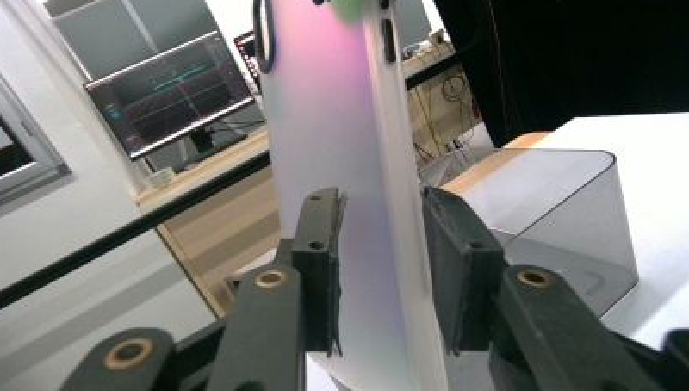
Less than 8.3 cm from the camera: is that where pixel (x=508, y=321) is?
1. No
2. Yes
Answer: 2. Yes
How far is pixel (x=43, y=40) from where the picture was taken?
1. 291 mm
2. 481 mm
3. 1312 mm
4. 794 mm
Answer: 3. 1312 mm
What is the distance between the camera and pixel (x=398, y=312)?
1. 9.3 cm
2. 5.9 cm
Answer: 1. 9.3 cm
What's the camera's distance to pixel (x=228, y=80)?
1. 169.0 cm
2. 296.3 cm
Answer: 1. 169.0 cm
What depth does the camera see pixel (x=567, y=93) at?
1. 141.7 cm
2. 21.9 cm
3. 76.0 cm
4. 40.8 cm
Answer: 1. 141.7 cm
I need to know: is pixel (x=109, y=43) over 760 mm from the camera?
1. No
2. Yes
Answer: 2. Yes
